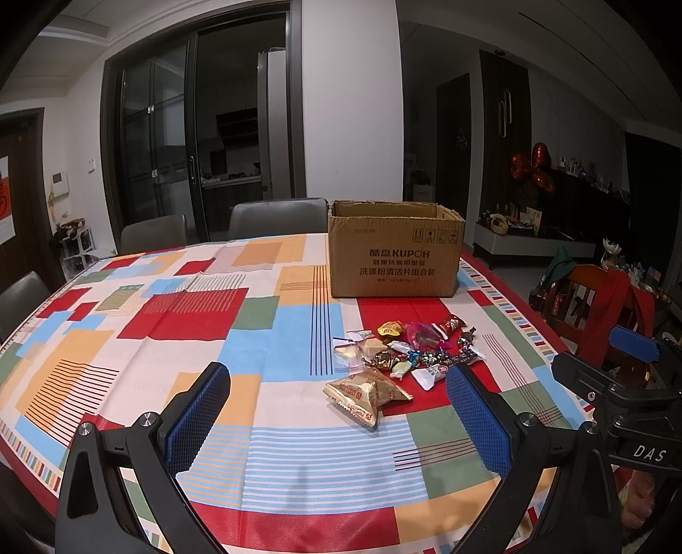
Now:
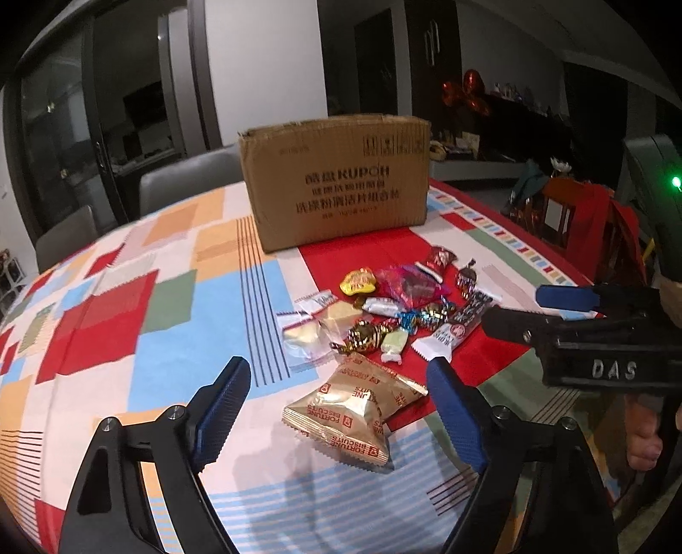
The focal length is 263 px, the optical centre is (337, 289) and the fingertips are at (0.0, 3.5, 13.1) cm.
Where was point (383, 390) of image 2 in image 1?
[383, 385]
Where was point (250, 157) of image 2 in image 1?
[335, 230]
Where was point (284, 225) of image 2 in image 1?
[350, 280]
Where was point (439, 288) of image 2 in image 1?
[443, 342]
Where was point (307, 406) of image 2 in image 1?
[339, 384]
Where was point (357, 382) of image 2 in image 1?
[369, 377]
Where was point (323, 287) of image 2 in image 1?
[367, 327]
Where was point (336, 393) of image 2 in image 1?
[357, 380]
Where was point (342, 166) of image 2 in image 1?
[396, 247]
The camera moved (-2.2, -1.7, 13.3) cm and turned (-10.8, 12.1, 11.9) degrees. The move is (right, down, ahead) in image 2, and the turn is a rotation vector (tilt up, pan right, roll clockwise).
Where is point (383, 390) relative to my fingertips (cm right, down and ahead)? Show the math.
Same point in image 1: (383, 385)
Lens distortion: small
With the camera's turn undone = (383, 385) rotated by (10.8, -12.1, -11.9) degrees = (339, 326)
Parallax in y = 326 - 390 = -64 px
Pixels from centre = 326 - 289 = 37 px
Depth = (focal length * move down - pixels from centre * move ahead) / parallax = (263 * (-1.7) - 37 * 13.3) / (-64) = (-447.1 - 492.1) / (-64) = -939.2 / (-64) = 14.7 cm
Right of the camera ≈ 2.7 cm
Down from the camera ≈ 6.0 cm
Offset = (right, down, depth) - fingertips = (2.7, 6.0, 14.7) - (0.0, 3.5, 13.1) = (2.7, 2.5, 1.6) cm
Between the fingers? no
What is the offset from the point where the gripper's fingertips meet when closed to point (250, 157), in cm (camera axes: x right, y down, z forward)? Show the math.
Same point in image 1: (335, 230)
Lens distortion: too large to triangulate
Depth by eye ≈ 24.6 cm
Right of the camera ≈ -9.4 cm
Down from the camera ≈ -14.3 cm
Offset = (right, down, depth) - fingertips = (-9.4, -14.3, 24.6) - (0.0, 3.5, 13.1) = (-9.4, -17.8, 11.5) cm
Between the fingers? no
